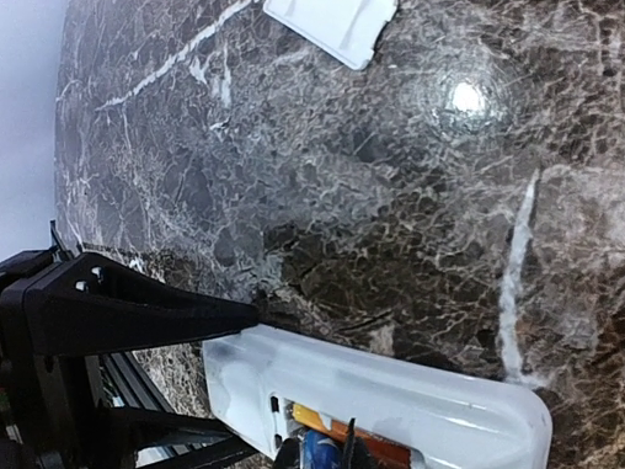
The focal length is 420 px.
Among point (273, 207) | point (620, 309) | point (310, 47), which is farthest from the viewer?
point (273, 207)

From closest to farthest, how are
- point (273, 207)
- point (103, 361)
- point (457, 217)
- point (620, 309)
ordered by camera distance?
point (620, 309), point (457, 217), point (273, 207), point (103, 361)

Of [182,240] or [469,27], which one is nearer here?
[469,27]

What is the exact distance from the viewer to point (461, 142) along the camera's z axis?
91mm

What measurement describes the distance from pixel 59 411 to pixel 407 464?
113 mm

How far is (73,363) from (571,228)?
17.9cm

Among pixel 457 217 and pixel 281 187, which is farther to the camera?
pixel 281 187

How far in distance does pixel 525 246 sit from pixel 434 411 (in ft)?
0.14

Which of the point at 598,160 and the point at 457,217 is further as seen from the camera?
the point at 457,217

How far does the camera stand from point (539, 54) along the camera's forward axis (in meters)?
0.07

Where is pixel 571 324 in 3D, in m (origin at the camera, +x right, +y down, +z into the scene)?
(0.054, 0.019, 0.075)

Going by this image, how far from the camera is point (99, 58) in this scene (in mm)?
312

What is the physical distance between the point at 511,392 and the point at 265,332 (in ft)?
0.27

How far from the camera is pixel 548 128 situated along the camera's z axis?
75 mm

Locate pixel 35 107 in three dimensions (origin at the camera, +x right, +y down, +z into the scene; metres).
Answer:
(-0.408, -0.187, 0.509)

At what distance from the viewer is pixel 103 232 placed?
32.0 cm

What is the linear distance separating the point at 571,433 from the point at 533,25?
90 mm

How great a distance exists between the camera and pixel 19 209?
54.9cm

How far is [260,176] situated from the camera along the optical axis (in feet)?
0.49

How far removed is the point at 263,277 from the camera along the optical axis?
0.503 ft

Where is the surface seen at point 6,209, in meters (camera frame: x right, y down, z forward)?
(-0.475, -0.040, 0.536)

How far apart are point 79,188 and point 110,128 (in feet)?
0.45

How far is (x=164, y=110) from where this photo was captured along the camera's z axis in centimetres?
20.8
